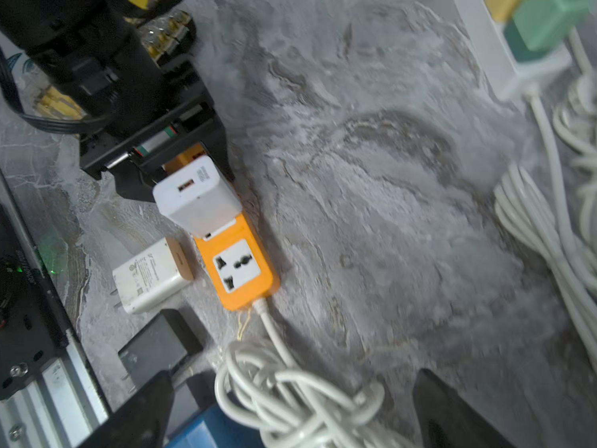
Please say whether the white plug lies to the right of the robot's hand.
Answer: no
How far does the TCP still need to travel forward to reach the level of the white plug? No need to be exact.
Answer: ~0.12 m
